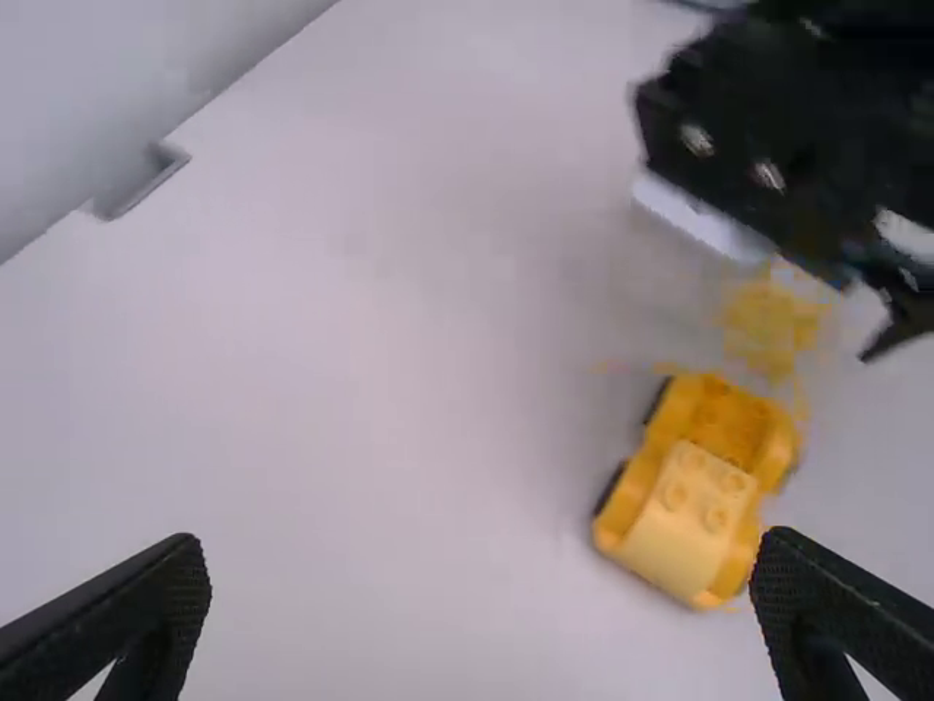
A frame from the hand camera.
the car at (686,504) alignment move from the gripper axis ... 7 cm to the right, 7 cm down.
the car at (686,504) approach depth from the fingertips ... 9 cm.
